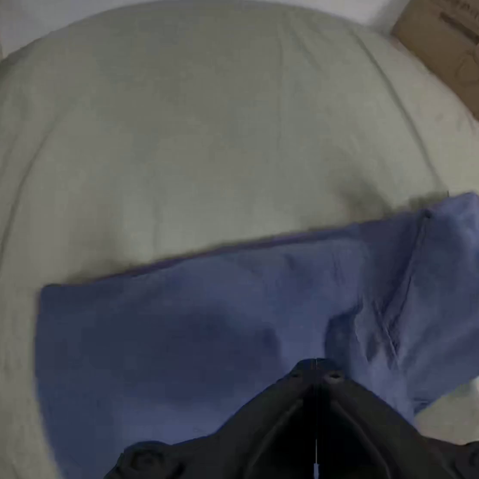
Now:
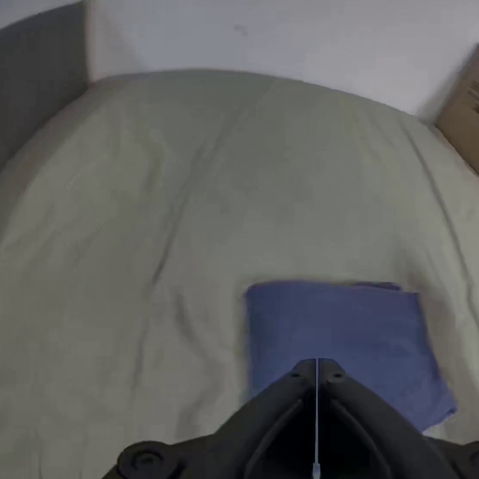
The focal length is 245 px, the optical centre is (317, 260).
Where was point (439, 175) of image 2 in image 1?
[397, 77]
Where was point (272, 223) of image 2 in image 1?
[134, 143]
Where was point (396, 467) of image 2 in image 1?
on the gripper
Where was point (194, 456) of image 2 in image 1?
on the gripper
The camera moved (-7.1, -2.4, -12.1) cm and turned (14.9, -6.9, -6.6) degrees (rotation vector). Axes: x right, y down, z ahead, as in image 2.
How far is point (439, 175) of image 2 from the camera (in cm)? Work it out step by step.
Match in image 1: (397, 77)
Lens distortion: too large to triangulate
Depth ≈ 61.0 cm
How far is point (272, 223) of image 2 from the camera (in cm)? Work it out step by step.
Match in image 1: (134, 143)
Lens distortion: too large to triangulate
Depth ≈ 32.7 cm
